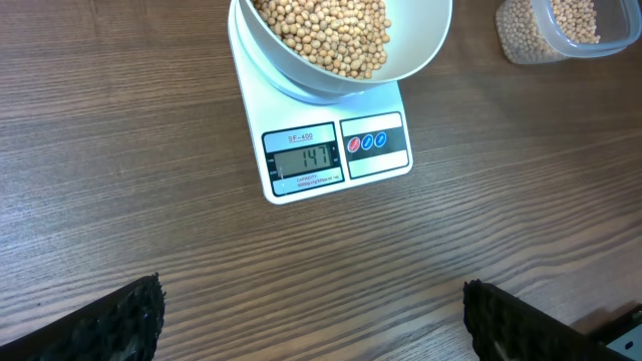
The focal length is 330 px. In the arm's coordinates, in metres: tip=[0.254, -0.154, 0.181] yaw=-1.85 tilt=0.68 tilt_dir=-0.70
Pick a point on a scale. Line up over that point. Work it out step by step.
Scale: pixel (331, 140)
Going straight down, the gripper lands at: (251, 253)
Offset right in the image ≈ 0.065 m
Offset up in the image ≈ 0.100 m
Image right, in the arm's axes = (cos(yaw), sin(yaw)) = (cos(-1.85), sin(-1.85)) = (-0.276, -0.961)
Image up, in the arm's axes = (-sin(yaw), cos(yaw)) = (0.961, -0.276)
Move = offset right × image right + offset up × image up = 0.065 × (-0.276, -0.961) + 0.100 × (0.961, -0.276) = (0.078, -0.090) m
New position = tip + move = (0.254, -0.154) + (0.078, -0.090) = (0.332, -0.244) m
Distance to move = √(0.078² + (-0.090)²) = 0.119 m
Lined up before the move (within 0.02 m)? 0.119 ≥ 0.02, so no
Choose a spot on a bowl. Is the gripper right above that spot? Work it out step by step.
Bowl: pixel (419, 16)
Going straight down, the gripper lands at: (251, 253)
Offset right in the image ≈ 0.125 m
Offset up in the image ≈ 0.200 m
Image right, in the arm's axes = (cos(yaw), sin(yaw)) = (cos(-1.85), sin(-1.85)) = (-0.276, -0.961)
Image up, in the arm's axes = (-sin(yaw), cos(yaw)) = (0.961, -0.276)
Move = offset right × image right + offset up × image up = 0.125 × (-0.276, -0.961) + 0.200 × (0.961, -0.276) = (0.158, -0.175) m
New position = tip + move = (0.254, -0.154) + (0.158, -0.175) = (0.412, -0.329) m
Distance to move = √(0.158² + (-0.175)²) = 0.236 m
Lined up (within 0.02 m)? 0.236 ≥ 0.02, so no
